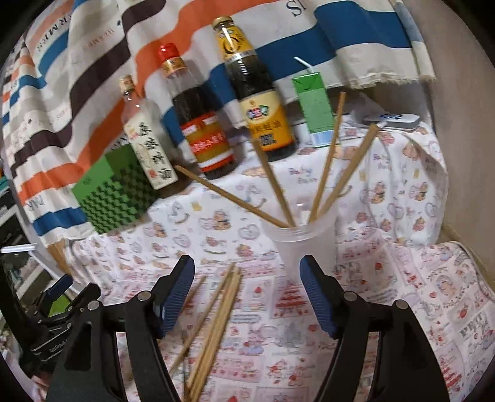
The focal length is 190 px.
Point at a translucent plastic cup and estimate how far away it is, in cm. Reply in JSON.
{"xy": [315, 237], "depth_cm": 19.0}
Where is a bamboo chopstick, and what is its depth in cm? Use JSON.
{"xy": [315, 207], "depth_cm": 19.3}
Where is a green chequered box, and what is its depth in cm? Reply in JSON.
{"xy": [114, 191], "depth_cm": 27.7}
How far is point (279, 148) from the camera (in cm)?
25.8
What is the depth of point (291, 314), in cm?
20.6
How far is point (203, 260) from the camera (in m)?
0.363
